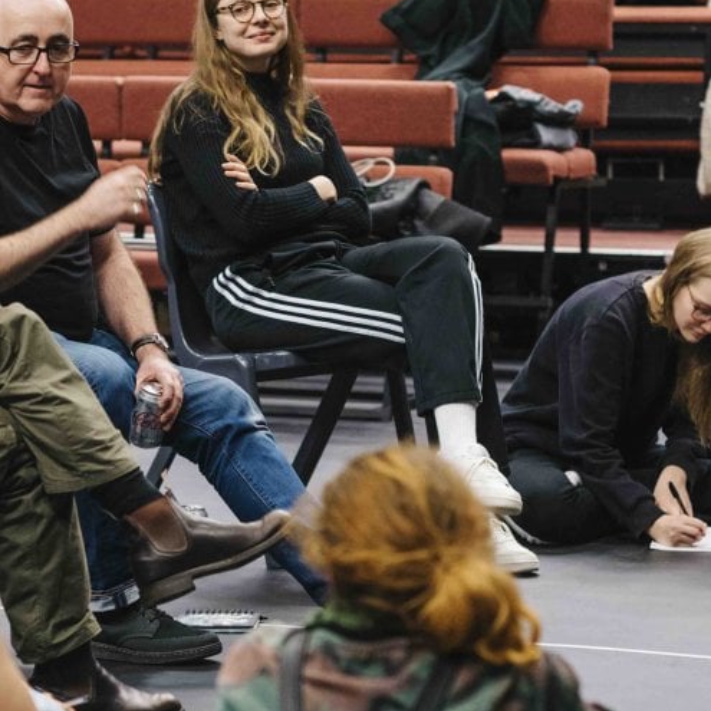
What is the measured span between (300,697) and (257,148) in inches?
152

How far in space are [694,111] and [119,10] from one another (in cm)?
220

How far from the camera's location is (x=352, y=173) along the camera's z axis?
687 centimetres

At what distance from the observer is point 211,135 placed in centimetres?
639

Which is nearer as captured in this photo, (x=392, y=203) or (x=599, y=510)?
(x=599, y=510)

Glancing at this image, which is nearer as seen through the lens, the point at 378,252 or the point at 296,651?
the point at 296,651

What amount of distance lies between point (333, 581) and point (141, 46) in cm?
1048

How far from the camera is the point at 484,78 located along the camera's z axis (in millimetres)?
11775

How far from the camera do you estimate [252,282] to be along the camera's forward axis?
6414mm

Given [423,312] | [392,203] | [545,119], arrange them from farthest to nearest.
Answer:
[545,119], [392,203], [423,312]

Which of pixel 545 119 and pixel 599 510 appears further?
pixel 545 119

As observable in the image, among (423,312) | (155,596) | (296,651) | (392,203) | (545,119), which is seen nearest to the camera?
(296,651)

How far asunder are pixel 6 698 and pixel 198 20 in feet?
13.2

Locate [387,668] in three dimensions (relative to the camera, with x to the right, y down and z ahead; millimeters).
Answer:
(25, 242, 2589)

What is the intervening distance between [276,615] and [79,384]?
45.3 inches

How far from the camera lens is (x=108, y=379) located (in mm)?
5498

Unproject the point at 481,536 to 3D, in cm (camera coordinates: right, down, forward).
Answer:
(10, 14, 262)

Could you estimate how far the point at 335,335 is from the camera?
20.8 feet

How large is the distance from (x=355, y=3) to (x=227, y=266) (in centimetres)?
593

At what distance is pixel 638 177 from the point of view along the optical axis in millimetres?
13269

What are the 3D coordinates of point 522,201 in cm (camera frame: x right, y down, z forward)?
(66, -61, 1324)

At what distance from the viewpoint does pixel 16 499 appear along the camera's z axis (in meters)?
4.85

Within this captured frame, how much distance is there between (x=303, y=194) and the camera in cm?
645
